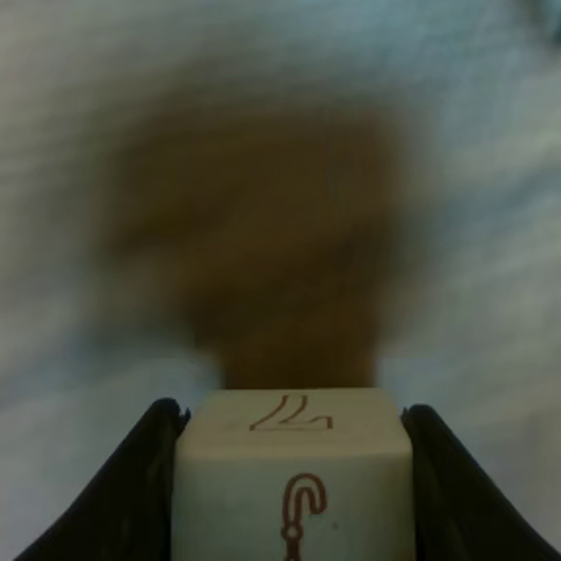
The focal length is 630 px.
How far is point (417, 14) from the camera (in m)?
0.10
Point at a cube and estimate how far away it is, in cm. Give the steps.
Position in the image: (291, 480)
Edges: (174, 475), (410, 475)
Apparent span = 410 − 174 = 236 px
Real span ≈ 2.8 cm
Distance from the camera = focal length × real span / apparent span = 630 × 2.8 / 236 = 7.5 cm
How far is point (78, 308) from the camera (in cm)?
11.1
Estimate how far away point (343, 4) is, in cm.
10.5
